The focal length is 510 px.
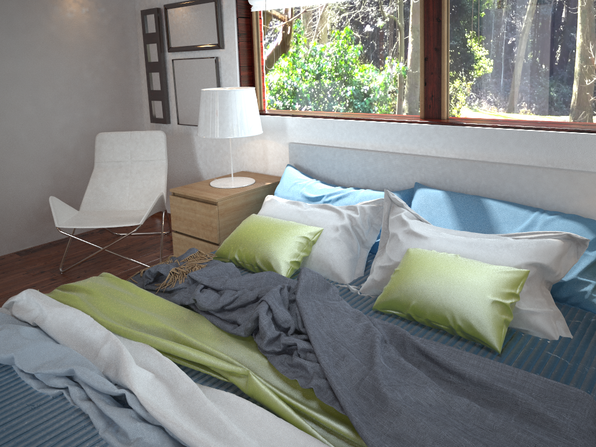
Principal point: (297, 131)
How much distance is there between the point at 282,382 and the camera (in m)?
1.41

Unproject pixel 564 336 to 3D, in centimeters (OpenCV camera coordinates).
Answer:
(89, 69, 170)

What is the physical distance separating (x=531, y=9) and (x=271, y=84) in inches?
66.9

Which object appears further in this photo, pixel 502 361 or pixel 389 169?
pixel 389 169

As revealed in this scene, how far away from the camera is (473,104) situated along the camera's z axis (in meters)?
2.57

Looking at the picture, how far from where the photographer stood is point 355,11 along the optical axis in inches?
117

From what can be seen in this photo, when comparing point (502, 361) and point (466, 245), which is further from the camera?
point (466, 245)

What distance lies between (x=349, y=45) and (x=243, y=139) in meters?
1.02

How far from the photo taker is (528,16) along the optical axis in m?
2.36

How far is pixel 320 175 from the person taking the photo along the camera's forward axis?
3052 millimetres

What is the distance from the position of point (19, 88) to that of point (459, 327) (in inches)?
126

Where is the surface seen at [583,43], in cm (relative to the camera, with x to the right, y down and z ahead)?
(125, -38, 222)

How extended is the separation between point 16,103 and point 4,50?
1.19ft

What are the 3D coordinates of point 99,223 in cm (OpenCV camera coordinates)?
(-122, 57, 311)

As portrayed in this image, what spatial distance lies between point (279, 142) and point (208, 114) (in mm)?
552

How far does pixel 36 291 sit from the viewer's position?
6.31ft

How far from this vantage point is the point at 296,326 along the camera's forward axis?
1590 mm

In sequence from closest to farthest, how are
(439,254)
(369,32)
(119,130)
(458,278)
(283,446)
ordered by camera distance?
(283,446) < (458,278) < (439,254) < (369,32) < (119,130)

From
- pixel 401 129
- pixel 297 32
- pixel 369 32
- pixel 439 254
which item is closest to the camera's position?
pixel 439 254

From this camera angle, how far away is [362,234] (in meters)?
2.33

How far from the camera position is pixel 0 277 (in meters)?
3.12

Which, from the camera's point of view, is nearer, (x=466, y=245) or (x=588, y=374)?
(x=588, y=374)

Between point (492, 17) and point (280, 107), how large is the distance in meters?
1.49
